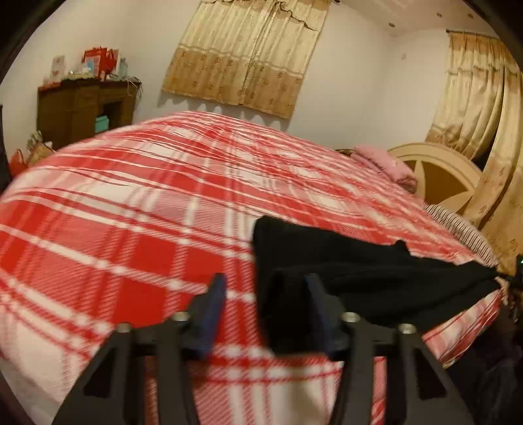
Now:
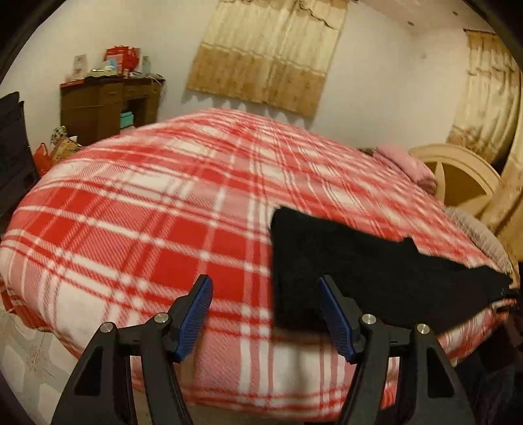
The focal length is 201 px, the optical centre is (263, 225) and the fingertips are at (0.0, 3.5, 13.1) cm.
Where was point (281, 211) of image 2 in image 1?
[265, 220]
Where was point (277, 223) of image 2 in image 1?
[260, 235]
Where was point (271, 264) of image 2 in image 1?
[256, 287]
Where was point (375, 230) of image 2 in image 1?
[364, 235]
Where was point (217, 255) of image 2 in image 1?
[189, 282]
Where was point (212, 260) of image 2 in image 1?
[184, 289]
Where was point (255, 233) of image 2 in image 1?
[234, 250]
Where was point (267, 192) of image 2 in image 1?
[246, 200]
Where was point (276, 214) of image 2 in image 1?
[258, 224]
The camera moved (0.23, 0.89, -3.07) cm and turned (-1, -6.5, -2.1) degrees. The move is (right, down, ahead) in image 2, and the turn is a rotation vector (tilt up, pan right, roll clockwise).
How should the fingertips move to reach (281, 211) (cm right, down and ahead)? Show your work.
Match in image 1: (265, 220)
Lens distortion: small
Without the rotation = (265, 220) rotated by (1, 6.5, 2.1) degrees = (288, 217)
Shift in x = 288 - 281 = 7 px, too small to triangulate
Depth ≈ 19.9 cm
Right of the camera = (x - centre x) · depth / focal length = (281 - 263) · 19.9 / 201 = 1.8 cm
Down from the camera = (y - centre y) · depth / focal length = (211 - 225) · 19.9 / 201 = -1.4 cm
From the fingertips = (right, down, depth) - fingertips = (1.8, -1.4, 19.9) - (0.0, 3.5, 13.1) = (1.8, -4.9, 6.8) cm
Between the fingers? no
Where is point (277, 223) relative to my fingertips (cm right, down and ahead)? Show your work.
Match in image 1: (260, 235)
Lens distortion: small
Without the rotation = (260, 235) rotated by (1, 6.5, 2.1) degrees = (283, 232)
Shift in y = 232 - 223 = 9 px, too small to triangulate
Depth ≈ 18.9 cm
Right of the camera = (x - centre x) · depth / focal length = (277 - 263) · 18.9 / 201 = 1.3 cm
Down from the camera = (y - centre y) · depth / focal length = (223 - 225) · 18.9 / 201 = -0.2 cm
From the fingertips = (right, down, depth) - fingertips = (1.3, -0.2, 18.9) - (0.0, 3.5, 13.1) = (1.3, -3.7, 5.8) cm
Between the fingers? no
